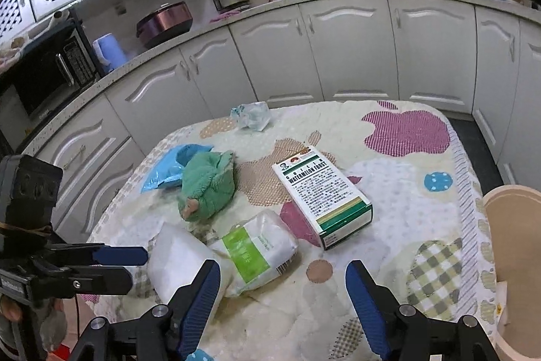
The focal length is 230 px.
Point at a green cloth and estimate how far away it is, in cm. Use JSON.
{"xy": [207, 177], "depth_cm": 23.8}
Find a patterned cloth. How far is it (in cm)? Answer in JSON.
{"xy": [286, 352], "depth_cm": 14.2}
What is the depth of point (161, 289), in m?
0.17
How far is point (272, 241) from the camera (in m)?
0.19
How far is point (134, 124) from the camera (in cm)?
72.8
